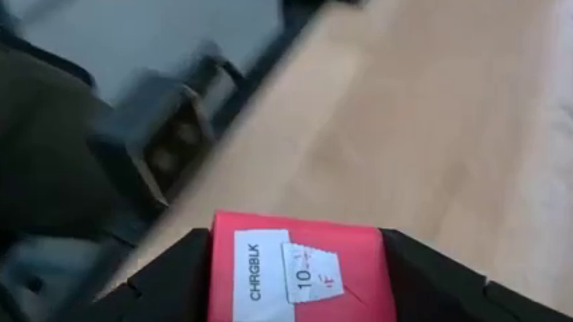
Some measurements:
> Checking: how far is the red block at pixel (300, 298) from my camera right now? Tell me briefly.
Depth: 8.4 cm.
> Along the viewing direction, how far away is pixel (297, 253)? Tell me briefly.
Depth: 9.1 cm.
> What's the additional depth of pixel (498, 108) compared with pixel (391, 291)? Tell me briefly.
Looks like 13.8 cm.
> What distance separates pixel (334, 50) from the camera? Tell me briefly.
I'd estimate 26.3 cm.
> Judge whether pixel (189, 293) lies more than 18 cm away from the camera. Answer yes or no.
no
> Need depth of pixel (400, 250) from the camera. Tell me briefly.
8.9 cm from the camera.
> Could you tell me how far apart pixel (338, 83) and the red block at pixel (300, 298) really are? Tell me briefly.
I get 17.7 cm.
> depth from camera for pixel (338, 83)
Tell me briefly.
Pixel (338, 83) sits about 24.5 cm away.
